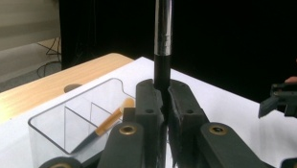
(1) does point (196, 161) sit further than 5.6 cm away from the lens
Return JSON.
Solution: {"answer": true}
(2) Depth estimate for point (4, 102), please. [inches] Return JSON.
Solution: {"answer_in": 14}
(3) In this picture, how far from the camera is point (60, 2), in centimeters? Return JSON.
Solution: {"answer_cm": 121}
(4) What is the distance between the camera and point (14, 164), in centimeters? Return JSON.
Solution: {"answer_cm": 25}
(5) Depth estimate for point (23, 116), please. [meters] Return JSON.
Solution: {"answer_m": 0.32}
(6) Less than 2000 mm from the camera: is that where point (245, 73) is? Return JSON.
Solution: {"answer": true}
